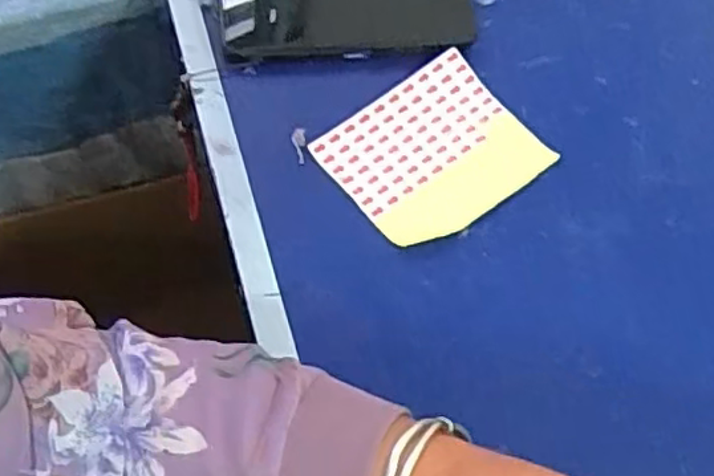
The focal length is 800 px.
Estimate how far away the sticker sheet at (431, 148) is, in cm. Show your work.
Endpoints: (358, 209), (503, 105)
Actual size ≈ 10.9 cm
Size in pixels = √((503 − 358)² + (209 − 105)²) = 178 px
Distance from the camera = focal length × actual size / size in pixels = 800 × 10.9 / 178 = 49.0 cm
